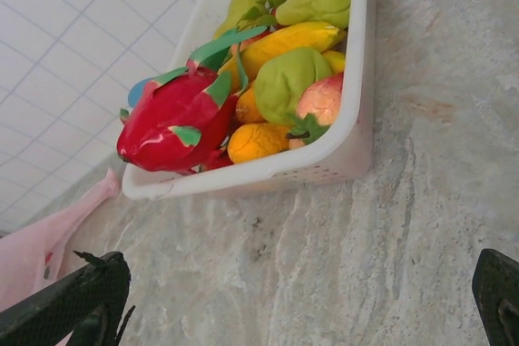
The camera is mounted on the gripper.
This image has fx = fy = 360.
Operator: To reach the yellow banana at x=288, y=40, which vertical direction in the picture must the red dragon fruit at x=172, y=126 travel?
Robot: Up
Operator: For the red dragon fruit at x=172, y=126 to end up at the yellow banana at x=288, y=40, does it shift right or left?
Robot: Right
